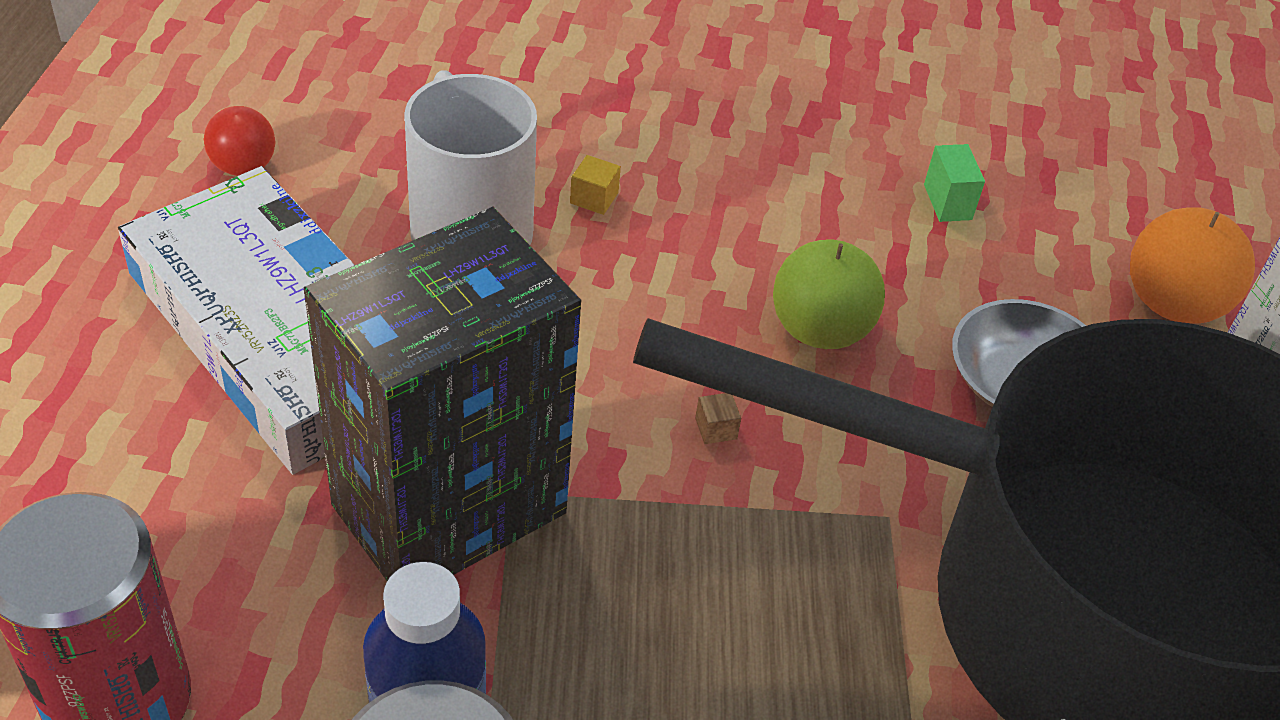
Where along the depth axis is the point at x=1279, y=274, counting from the camera in cm? Number only.
75.4
60 centimeters — is the point at x=264, y=251 closer than that to the camera?
no
Does the mug located at x=470, y=129 or the box located at x=446, y=393 sit farther from the camera?
mug
Tell me the distance from the viewpoint to the block located at x=718, y=418. Give it in cm. Number only.
81.1
Give the 3D distance separating the box located at x=446, y=393 and the block located at x=718, y=418. Give it in cm. Number only.
20.8
Camera-to-bottle located at x=423, y=633 range in cm? Number only.
59.0
